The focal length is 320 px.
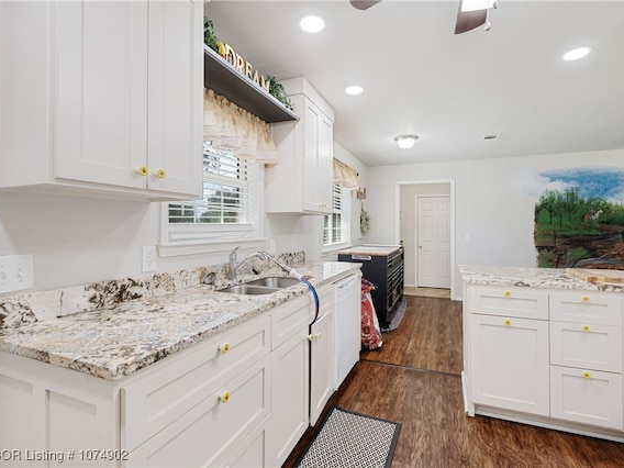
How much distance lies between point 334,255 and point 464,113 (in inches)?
85.3

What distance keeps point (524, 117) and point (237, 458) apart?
393 centimetres

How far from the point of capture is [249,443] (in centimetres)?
129

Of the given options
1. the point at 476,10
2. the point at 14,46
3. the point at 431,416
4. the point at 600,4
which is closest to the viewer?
the point at 14,46

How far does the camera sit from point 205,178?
2.01 meters

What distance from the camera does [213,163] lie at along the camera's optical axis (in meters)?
2.10

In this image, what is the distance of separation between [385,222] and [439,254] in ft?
4.90

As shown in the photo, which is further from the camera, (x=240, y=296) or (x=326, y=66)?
(x=326, y=66)

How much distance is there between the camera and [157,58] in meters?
1.19

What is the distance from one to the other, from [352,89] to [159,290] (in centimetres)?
219

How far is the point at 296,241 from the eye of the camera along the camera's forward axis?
10.0 ft

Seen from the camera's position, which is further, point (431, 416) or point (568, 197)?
point (568, 197)

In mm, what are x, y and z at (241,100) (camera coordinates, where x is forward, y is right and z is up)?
(2114, -469, 882)

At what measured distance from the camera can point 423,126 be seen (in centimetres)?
373

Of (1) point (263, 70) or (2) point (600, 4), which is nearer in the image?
(2) point (600, 4)

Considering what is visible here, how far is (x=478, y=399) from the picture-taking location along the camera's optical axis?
2120mm

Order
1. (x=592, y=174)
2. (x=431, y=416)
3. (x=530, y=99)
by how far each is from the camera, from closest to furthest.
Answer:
(x=431, y=416) < (x=530, y=99) < (x=592, y=174)

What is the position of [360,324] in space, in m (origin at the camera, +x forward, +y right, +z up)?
(3.12, 0.47, -0.88)

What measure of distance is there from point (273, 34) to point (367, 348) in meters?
2.86

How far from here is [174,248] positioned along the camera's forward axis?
168cm

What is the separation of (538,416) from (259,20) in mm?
2944

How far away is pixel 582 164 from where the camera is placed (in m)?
4.88

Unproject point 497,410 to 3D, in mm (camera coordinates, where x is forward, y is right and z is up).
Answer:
(2139, 1225, -1168)
